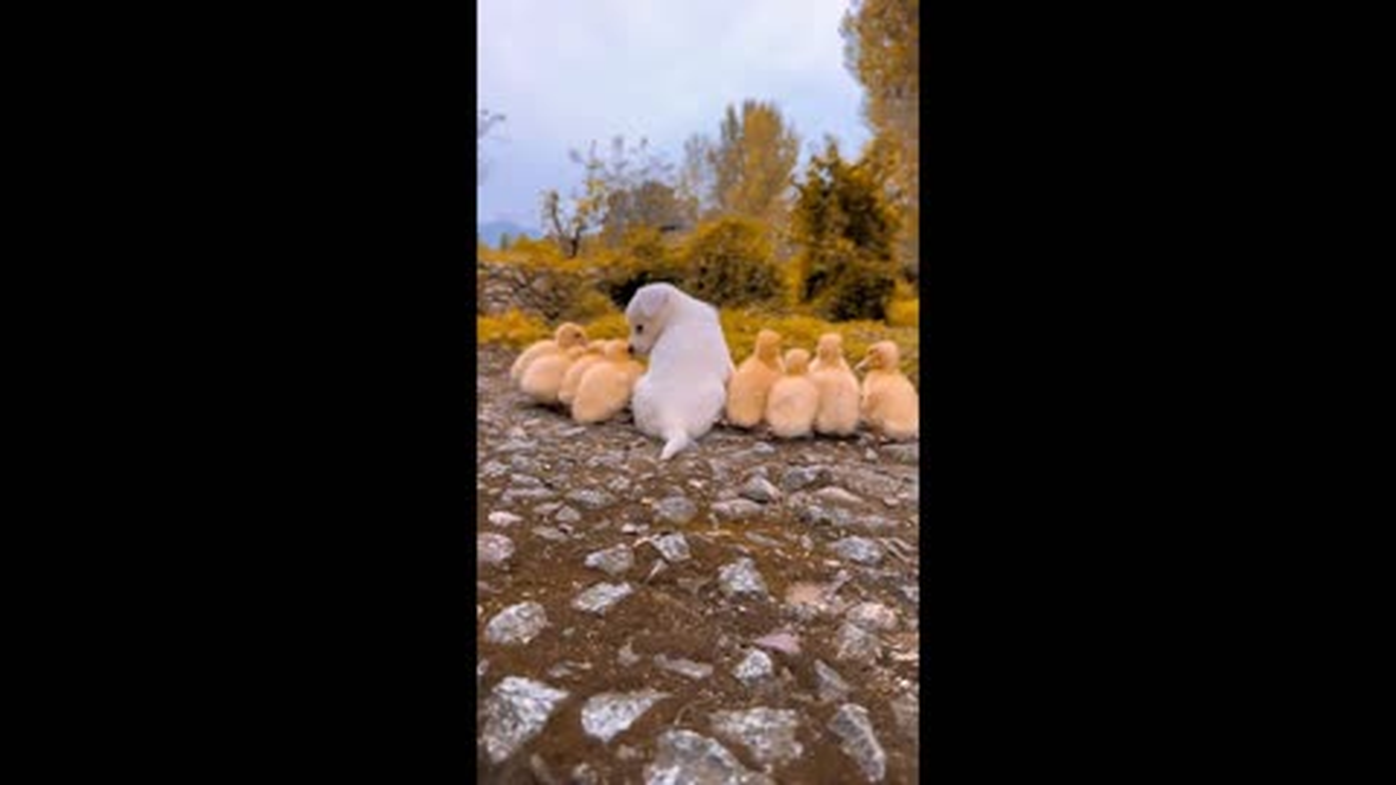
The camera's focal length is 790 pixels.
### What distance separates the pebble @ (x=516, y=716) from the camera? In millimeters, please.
666 mm

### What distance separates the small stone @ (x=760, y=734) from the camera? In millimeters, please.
656 mm

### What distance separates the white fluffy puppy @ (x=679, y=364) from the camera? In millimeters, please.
1393 mm

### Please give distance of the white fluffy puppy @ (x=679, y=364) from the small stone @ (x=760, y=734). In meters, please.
0.814 m

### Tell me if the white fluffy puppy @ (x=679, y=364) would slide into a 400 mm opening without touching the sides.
Yep

